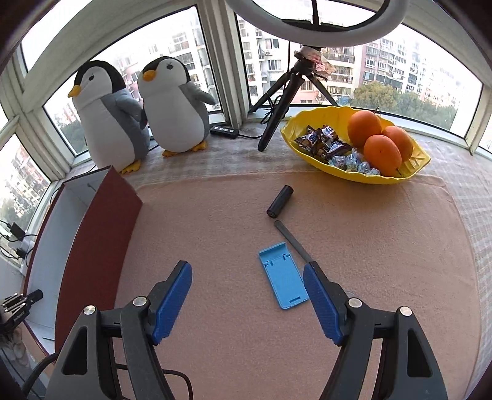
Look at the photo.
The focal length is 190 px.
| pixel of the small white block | Small white block not found |
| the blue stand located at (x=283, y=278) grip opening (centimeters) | 3.7 |
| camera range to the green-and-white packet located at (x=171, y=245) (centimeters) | Green-and-white packet not visible |
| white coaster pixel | White coaster not found |
